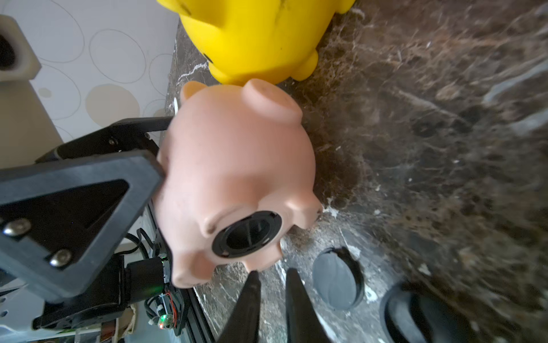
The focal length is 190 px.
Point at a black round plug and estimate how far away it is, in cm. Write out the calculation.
Pixel: (334, 281)
Edge pixels: (314, 285), (361, 272)
Size in the image = sqrt((361 - 314)^2 + (285 - 272)^2) = 49 px
Actual size ≈ 3.5 cm
Distance = focal length * actual size / size in the image = 190 * 3.5 / 49 = 13.6 cm
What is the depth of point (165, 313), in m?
0.342
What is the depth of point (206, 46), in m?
0.120
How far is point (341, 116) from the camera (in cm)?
13.8
